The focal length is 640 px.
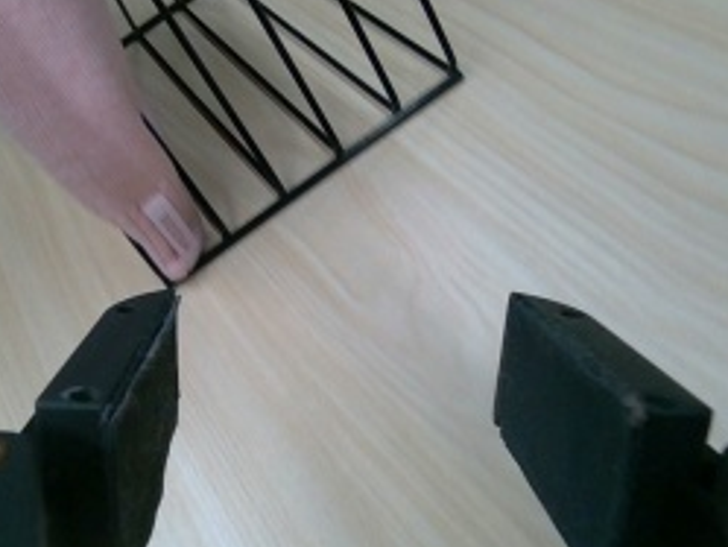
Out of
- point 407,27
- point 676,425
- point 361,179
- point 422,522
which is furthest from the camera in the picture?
point 407,27

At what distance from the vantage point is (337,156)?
0.283 m

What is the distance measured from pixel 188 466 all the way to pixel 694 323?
0.176 metres

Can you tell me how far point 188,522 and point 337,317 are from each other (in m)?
0.092

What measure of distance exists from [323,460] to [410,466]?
0.030 m

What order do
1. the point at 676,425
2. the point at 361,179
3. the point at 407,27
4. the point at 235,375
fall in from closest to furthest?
the point at 676,425, the point at 235,375, the point at 361,179, the point at 407,27

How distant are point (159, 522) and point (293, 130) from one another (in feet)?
0.603

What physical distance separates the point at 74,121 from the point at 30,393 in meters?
0.124

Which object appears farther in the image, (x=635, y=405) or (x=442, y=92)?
(x=442, y=92)

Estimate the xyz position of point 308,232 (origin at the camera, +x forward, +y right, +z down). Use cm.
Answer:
(26.9, -2.4, -1.7)

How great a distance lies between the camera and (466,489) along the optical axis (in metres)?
0.201

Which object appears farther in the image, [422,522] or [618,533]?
[422,522]

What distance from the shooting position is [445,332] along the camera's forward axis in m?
0.231

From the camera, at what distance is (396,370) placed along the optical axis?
8.94 inches

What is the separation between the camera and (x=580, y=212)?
0.245 m

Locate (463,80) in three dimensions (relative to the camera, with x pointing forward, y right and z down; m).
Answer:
(0.294, 0.043, -0.086)

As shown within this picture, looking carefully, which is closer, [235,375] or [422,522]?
[422,522]

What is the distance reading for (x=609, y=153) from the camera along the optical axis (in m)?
0.256

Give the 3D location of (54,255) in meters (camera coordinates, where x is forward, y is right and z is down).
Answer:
(0.298, -0.154, -0.009)

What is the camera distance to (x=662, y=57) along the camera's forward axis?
0.901ft

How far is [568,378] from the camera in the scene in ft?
0.284

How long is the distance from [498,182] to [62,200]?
8.60 inches

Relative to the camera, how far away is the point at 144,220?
0.787ft
